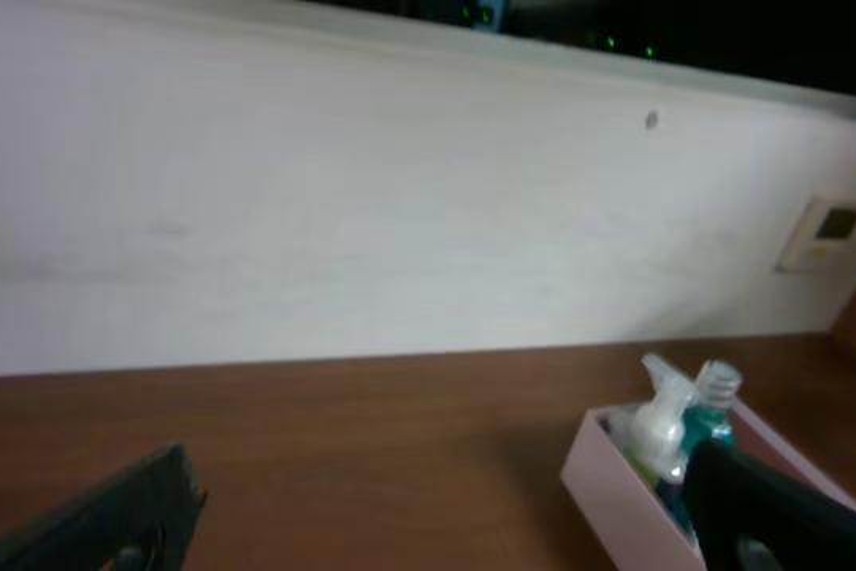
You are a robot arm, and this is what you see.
How far is the fingertip position from the bottle at pixel x=718, y=381? A rough figure will do. Write numbers in words.
Forty-two centimetres
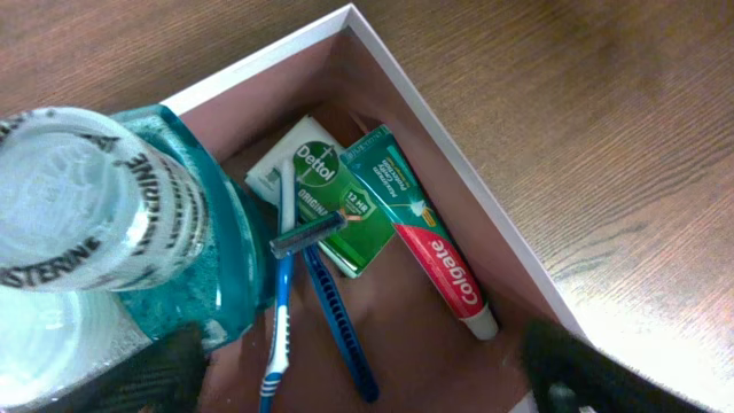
How far is the fingertip position from the toothpaste tube at pixel x=373, y=158? A rough figure will do. Write numbers in words.
Twelve centimetres
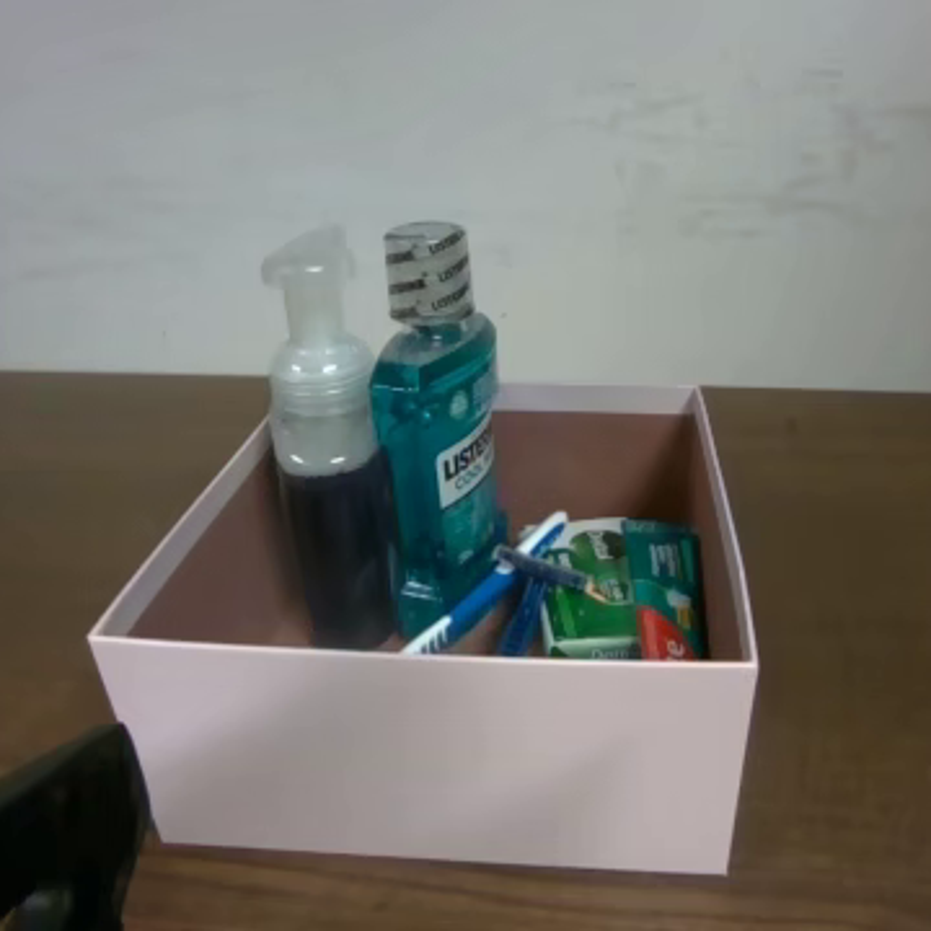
How far is the fingertip position from the toothbrush at pixel x=459, y=621? A rough figure will do. Write numbers in words.
Twenty-six centimetres
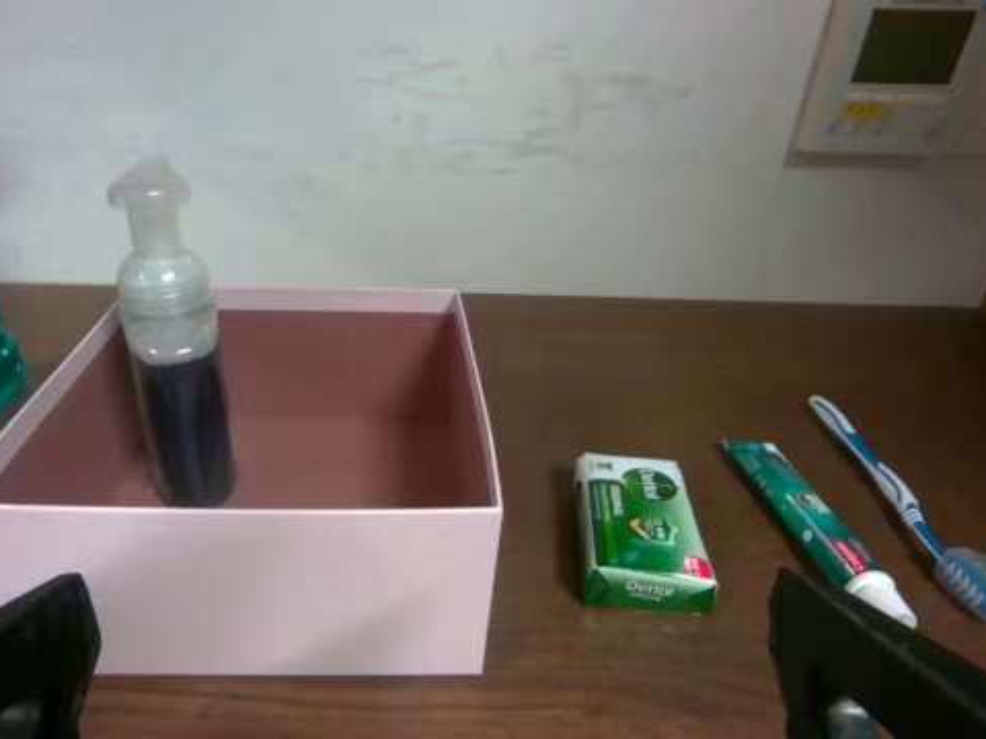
How far is the fingertip position from the toothbrush? A rough figure will do. Write numbers in words.
Thirty-five centimetres
